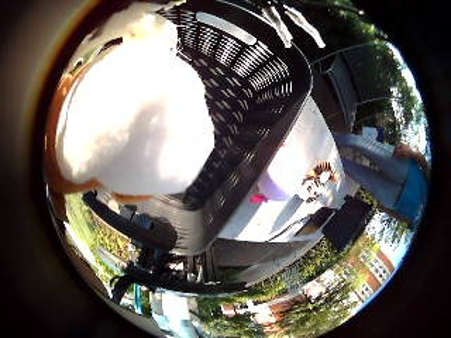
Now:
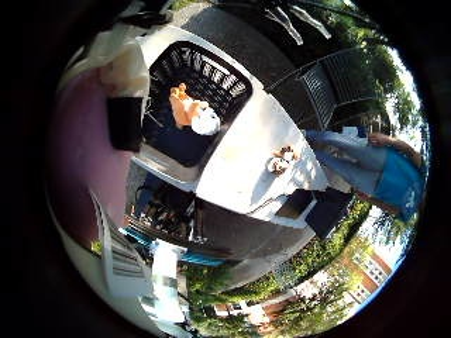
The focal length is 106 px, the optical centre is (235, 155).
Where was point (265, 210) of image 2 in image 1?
[285, 234]
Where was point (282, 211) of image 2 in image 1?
[302, 231]
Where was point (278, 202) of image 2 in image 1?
[301, 223]
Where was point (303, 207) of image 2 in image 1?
[322, 221]
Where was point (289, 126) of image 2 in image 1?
[324, 136]
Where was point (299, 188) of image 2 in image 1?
[324, 205]
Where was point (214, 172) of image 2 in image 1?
hidden
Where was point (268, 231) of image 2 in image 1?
hidden
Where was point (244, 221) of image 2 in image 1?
hidden
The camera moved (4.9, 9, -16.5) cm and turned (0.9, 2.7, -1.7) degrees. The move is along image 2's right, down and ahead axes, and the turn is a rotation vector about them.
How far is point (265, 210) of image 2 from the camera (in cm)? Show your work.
Same point in image 1: (285, 234)
Lens distortion: too large to triangulate
Depth ≈ 63.8 cm
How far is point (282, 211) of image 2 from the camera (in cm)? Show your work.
Same point in image 1: (302, 231)
Lens distortion: too large to triangulate
Depth ≈ 67.4 cm
